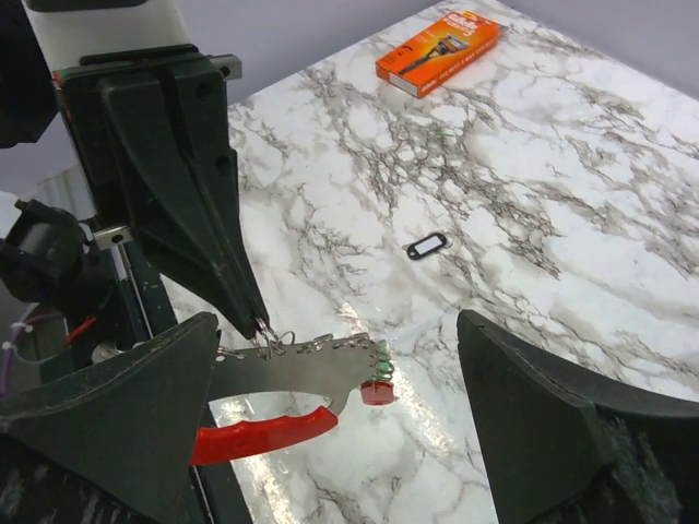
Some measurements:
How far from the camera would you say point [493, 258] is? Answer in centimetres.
47.5 cm

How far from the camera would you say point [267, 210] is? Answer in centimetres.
57.3 cm

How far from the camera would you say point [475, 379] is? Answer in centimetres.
12.7 cm

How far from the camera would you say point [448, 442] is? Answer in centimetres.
38.1 cm

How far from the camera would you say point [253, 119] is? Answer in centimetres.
68.7 cm

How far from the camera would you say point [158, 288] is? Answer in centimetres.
53.4 cm

